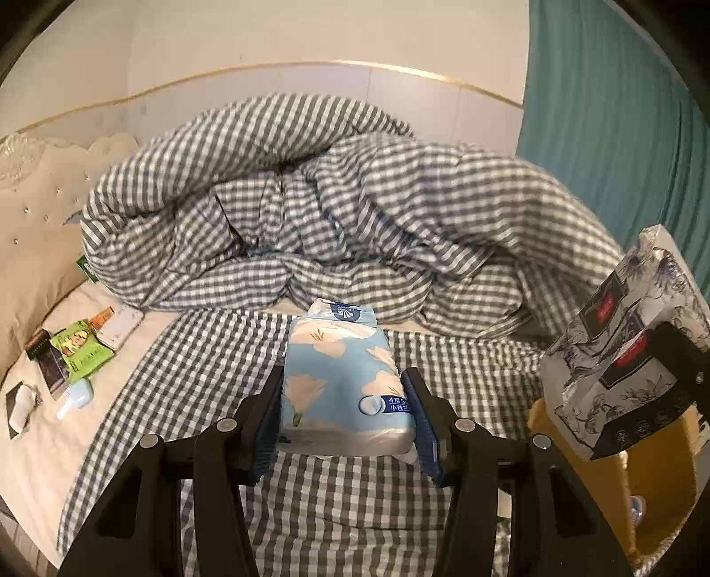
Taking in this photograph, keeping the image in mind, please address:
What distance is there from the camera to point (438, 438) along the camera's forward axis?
7.3 cm

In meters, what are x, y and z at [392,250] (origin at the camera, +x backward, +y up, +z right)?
(-0.424, 0.084, 0.075)

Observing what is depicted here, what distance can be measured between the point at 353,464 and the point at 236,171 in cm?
45.4

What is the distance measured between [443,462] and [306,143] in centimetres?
46.4

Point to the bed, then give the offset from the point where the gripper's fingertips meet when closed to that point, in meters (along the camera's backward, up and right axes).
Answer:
(187, 391), offset (-0.211, -0.093, -0.232)

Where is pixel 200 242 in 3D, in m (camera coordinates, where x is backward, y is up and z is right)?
(-0.427, 0.109, -0.253)

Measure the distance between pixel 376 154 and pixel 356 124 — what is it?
0.13 m

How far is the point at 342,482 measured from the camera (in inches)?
10.60

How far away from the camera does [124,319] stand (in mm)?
414

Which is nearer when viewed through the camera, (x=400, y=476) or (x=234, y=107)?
(x=400, y=476)

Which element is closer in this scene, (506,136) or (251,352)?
(251,352)

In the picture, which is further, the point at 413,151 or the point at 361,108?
the point at 361,108

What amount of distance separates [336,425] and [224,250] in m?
0.48

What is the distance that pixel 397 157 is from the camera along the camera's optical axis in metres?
0.34

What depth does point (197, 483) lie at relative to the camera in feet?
0.17

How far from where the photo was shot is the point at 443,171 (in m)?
0.33

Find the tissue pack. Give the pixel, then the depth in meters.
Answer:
(342, 382), 0.103 meters

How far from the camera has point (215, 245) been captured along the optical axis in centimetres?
45.0

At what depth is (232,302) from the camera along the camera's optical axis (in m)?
0.47
